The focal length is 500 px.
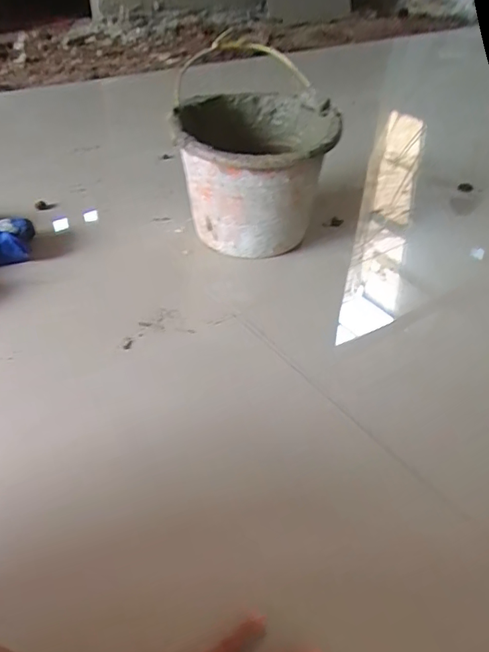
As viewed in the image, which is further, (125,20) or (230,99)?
(125,20)

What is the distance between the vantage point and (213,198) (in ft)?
2.387

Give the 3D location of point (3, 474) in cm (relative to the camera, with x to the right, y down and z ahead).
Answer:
(-25.5, 15.7, 53.4)

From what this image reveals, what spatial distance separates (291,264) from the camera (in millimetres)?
811

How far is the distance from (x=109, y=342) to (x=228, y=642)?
0.387 meters

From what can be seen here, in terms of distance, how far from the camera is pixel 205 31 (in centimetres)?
221.8

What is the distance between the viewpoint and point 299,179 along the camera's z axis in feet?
2.277

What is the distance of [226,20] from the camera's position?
7.451 feet

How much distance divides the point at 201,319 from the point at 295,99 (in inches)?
15.93

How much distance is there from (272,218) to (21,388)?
410 mm

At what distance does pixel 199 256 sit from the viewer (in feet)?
2.676

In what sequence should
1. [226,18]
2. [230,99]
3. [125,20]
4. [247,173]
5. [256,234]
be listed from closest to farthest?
[247,173], [256,234], [230,99], [125,20], [226,18]

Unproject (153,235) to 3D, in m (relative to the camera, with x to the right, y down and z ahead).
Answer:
(-0.155, -0.154, 0.857)

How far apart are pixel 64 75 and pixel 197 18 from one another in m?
0.903

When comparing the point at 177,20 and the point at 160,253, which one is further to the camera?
the point at 177,20

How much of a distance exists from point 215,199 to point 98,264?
210 millimetres

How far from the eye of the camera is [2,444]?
1.794ft

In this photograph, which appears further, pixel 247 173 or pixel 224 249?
pixel 224 249

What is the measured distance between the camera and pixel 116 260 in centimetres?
78.0

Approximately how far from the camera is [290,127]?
0.859 m

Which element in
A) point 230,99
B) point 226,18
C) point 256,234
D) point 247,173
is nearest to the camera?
point 247,173

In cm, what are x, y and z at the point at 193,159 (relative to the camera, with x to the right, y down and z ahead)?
(-7.0, -23.0, 69.6)

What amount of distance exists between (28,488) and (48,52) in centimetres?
140.5
